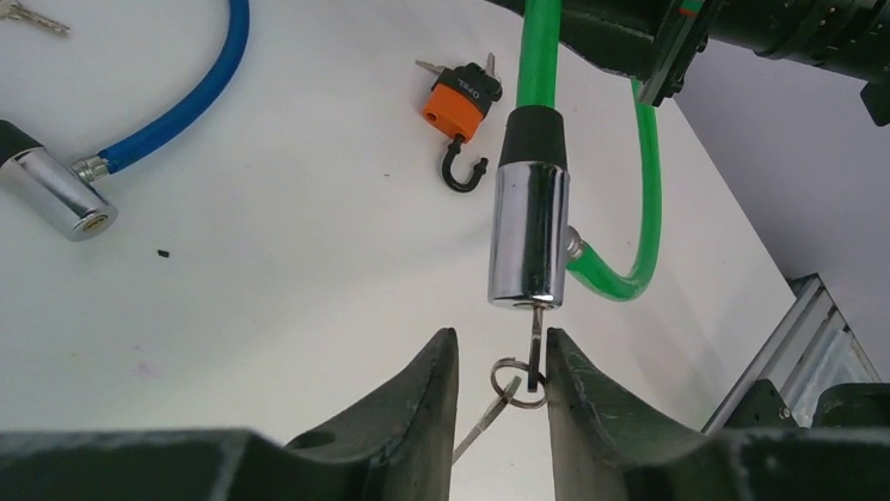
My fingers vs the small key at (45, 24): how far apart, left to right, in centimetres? 24.8 cm left
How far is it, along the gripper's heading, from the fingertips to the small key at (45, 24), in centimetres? Around 20.1 cm
